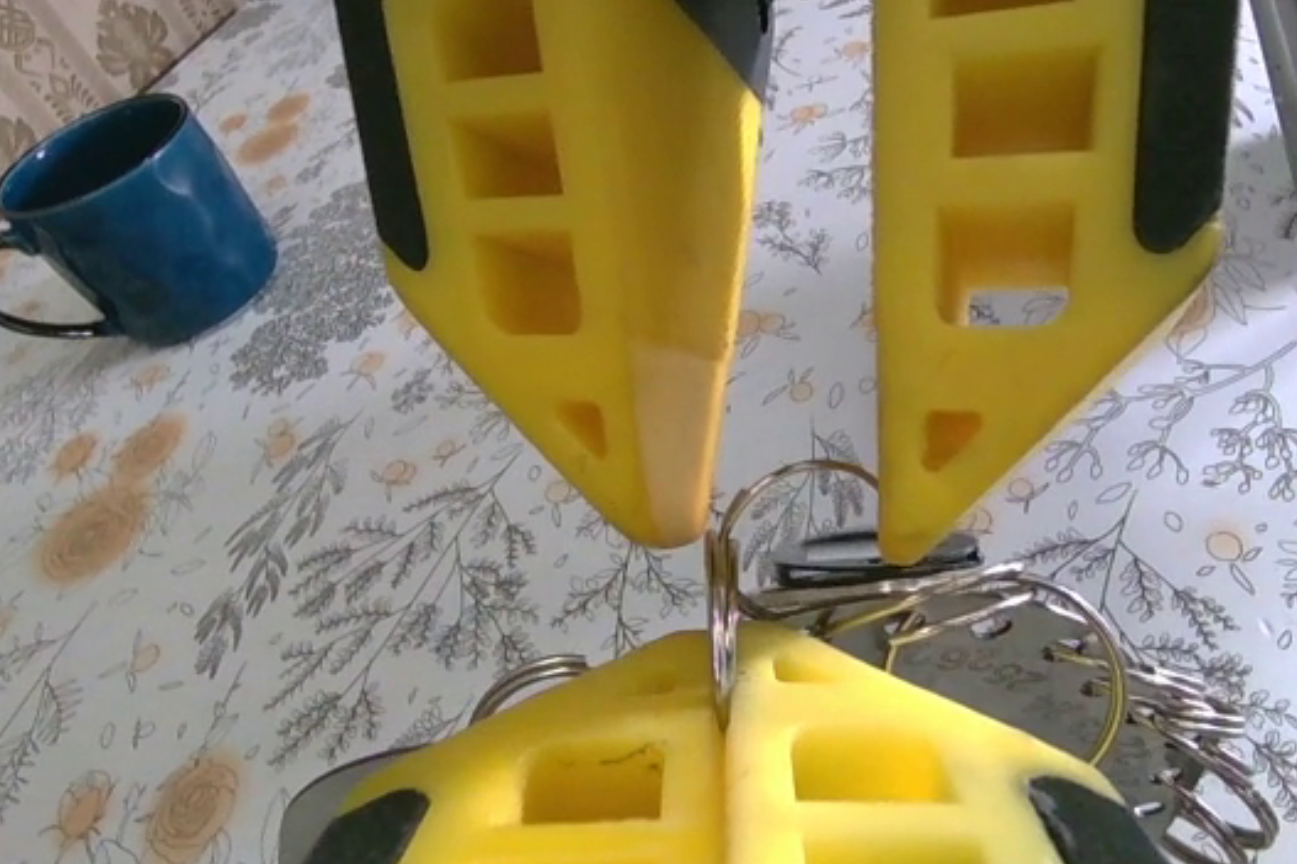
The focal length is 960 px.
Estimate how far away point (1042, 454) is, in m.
0.288
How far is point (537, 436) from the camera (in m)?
0.093
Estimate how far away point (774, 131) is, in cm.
44.9
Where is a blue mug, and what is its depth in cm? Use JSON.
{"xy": [124, 200], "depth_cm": 39.1}
